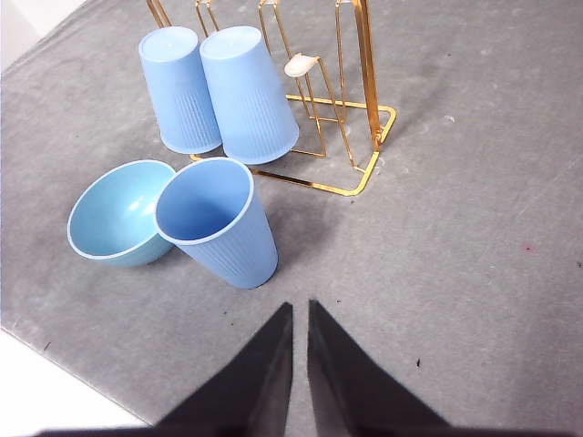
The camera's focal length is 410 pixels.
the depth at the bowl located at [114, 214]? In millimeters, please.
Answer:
447 millimeters.
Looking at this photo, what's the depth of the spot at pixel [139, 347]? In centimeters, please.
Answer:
37.7 centimeters.
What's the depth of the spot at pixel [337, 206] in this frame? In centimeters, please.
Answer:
41.2 centimeters.
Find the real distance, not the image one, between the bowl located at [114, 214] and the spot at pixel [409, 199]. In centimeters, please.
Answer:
31.1 centimeters.
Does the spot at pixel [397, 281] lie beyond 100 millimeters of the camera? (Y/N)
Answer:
Y.
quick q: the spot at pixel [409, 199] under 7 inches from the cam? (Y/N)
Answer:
N.
